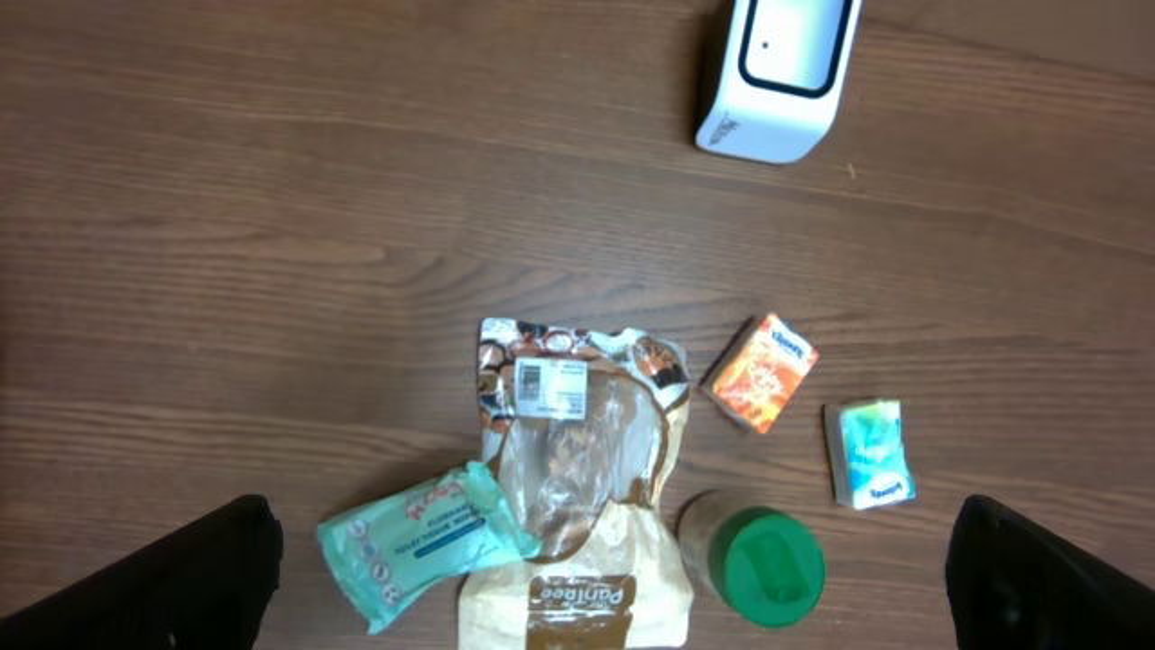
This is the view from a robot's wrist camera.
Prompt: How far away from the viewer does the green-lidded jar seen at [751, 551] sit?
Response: It's about 347 mm away.

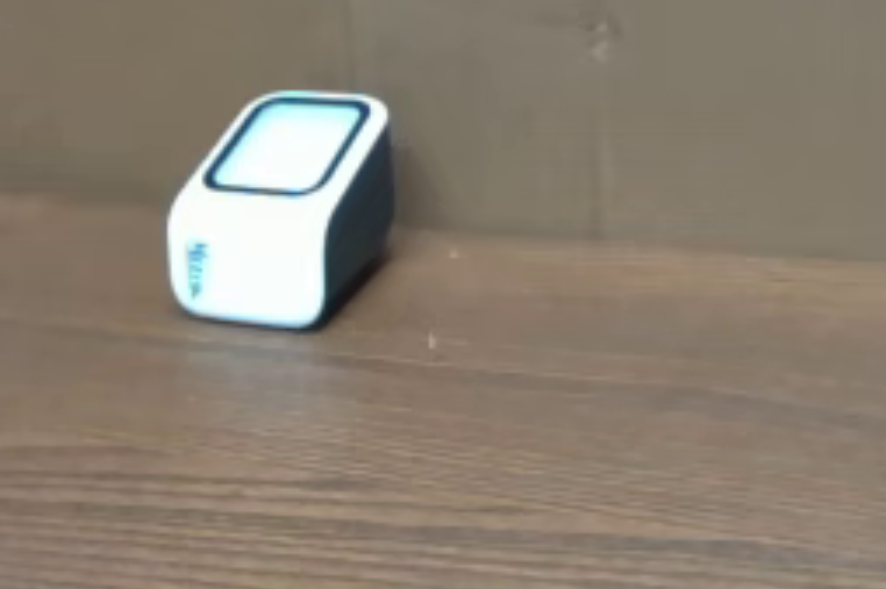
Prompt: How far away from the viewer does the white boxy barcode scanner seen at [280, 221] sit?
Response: It's about 558 mm away.

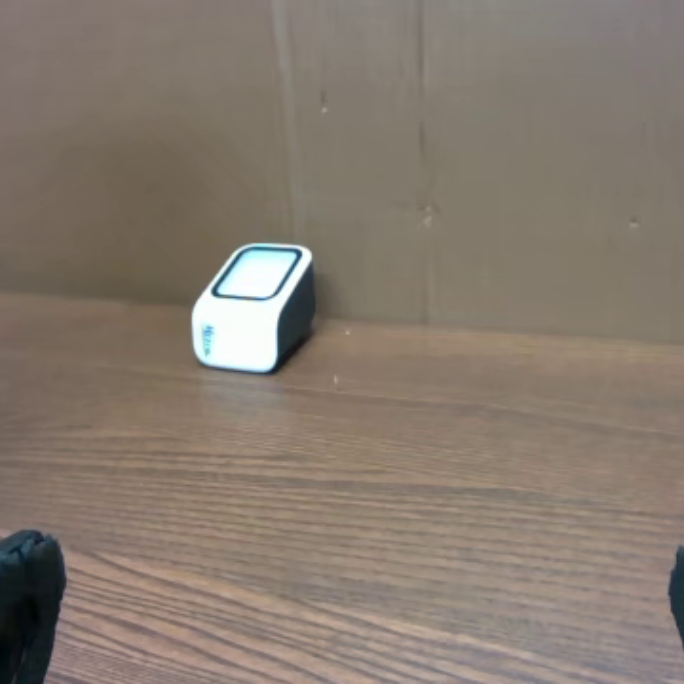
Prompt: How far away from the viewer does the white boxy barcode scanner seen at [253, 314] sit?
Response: It's about 557 mm away.

